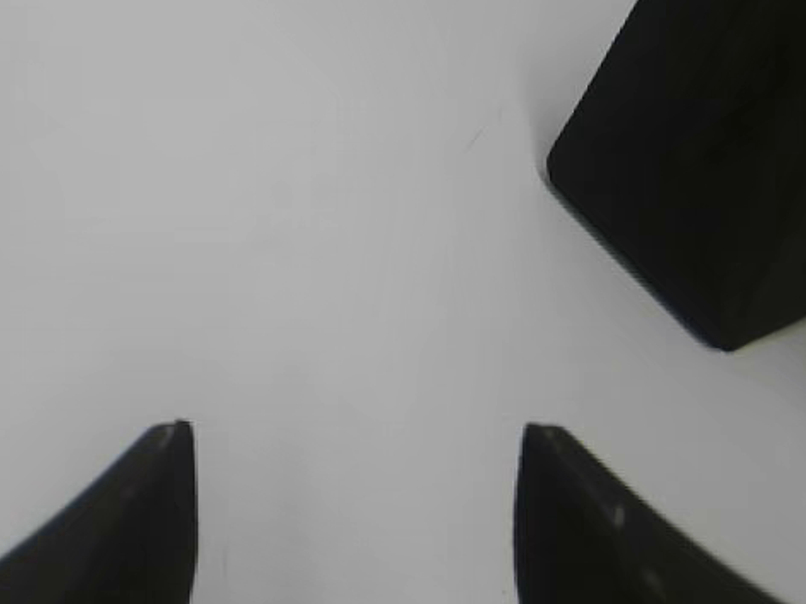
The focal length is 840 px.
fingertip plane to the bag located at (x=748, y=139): 27.3 centimetres.
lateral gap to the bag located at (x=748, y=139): Right: 17.9 centimetres.
